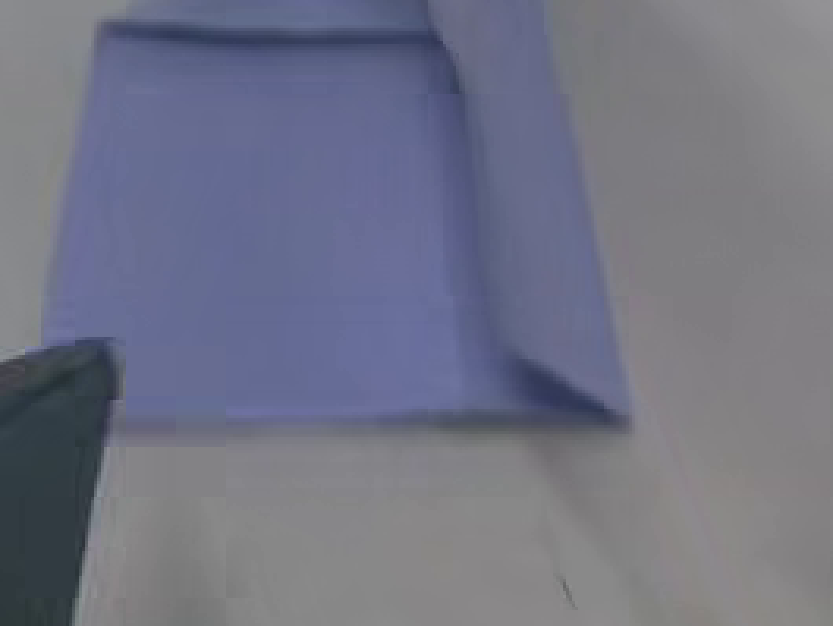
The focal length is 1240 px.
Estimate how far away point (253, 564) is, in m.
0.13
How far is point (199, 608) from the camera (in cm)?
12.8
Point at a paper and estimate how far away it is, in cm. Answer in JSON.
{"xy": [325, 221], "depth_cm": 16.7}
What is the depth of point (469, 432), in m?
0.15
